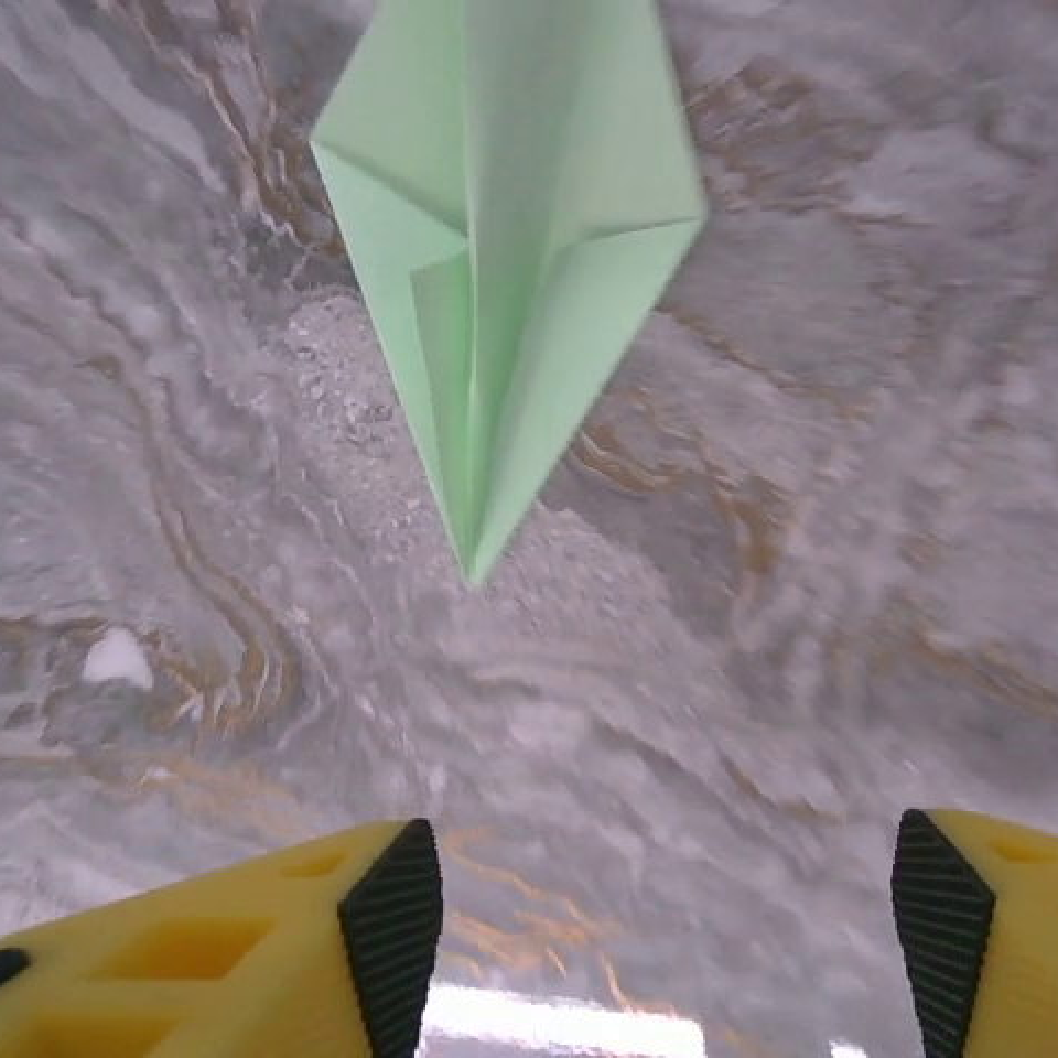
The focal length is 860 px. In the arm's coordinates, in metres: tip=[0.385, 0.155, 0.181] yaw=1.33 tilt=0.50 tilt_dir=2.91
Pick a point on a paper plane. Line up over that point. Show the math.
Paper plane: pixel (501, 243)
Spot straight below the gripper: (664, 678)
Gap right in the picture ≈ -0.048 m
Gap up in the picture ≈ 0.134 m
Picture right, in the arm's axes = (cos(yaw), sin(yaw)) = (cos(1.33), sin(1.33)) = (0.238, 0.971)
Picture up, in the arm's axes = (-sin(yaw), cos(yaw)) = (-0.971, 0.238)
Move = gap right × picture right + gap up × picture up = -0.048 × (0.238, 0.971) + 0.134 × (-0.971, 0.238) = (-0.142, -0.015) m
Target = tip + move = (0.385, 0.155) + (-0.142, -0.015) = (0.243, 0.140) m
Length of the move = √((-0.142)² + (-0.015)²) = 0.143 m
Lined up before the move (within 0.02 m)? 0.143 ≥ 0.02, so no
